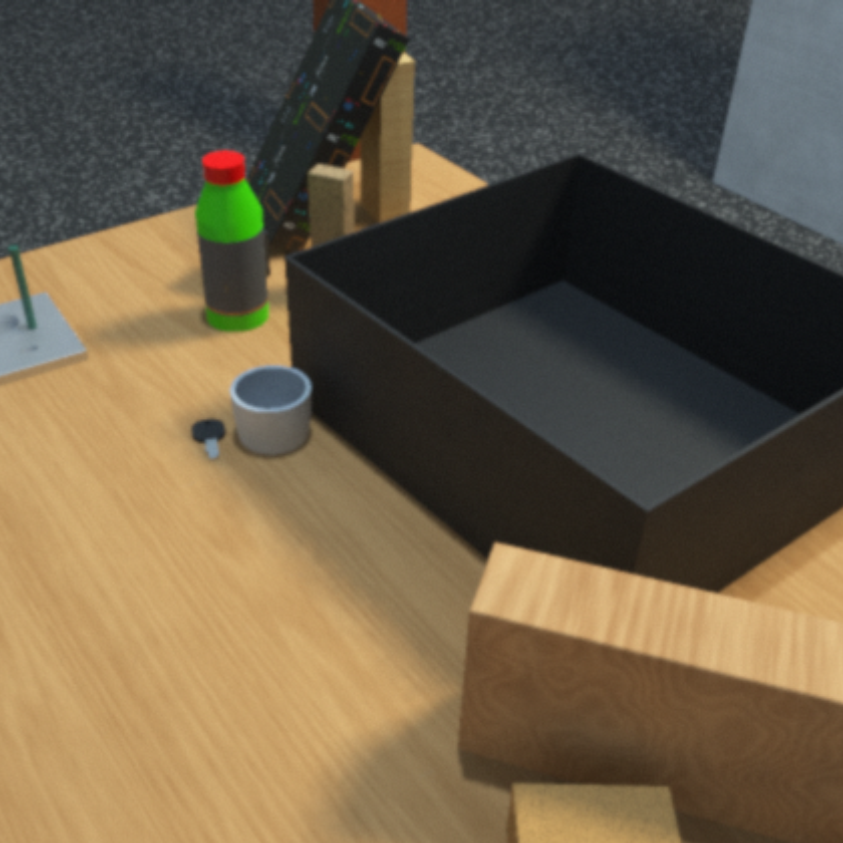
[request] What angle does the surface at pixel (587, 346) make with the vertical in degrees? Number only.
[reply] 90
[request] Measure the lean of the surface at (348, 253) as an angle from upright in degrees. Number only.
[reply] 0
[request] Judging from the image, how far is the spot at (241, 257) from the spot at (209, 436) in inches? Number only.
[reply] 6
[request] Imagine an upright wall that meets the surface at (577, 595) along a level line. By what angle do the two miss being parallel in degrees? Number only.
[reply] 90
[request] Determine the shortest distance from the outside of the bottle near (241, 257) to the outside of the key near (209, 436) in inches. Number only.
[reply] 5
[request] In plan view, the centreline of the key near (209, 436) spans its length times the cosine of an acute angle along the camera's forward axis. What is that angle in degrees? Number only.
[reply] 15
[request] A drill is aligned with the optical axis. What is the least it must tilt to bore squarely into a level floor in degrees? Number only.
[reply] 53
